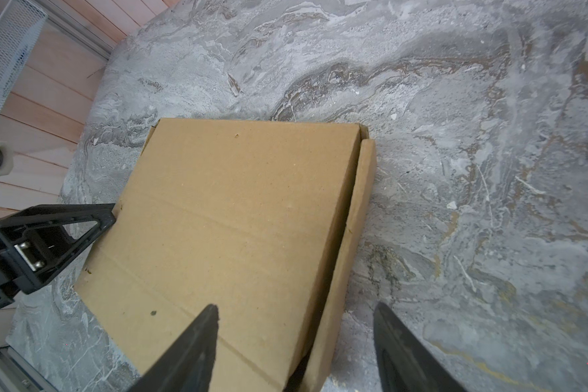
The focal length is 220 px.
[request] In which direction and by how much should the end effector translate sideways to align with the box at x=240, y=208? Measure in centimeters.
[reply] Best guess: 4.2 centimeters to the left.
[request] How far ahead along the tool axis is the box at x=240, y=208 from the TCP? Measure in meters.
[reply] About 0.094 meters along the axis.
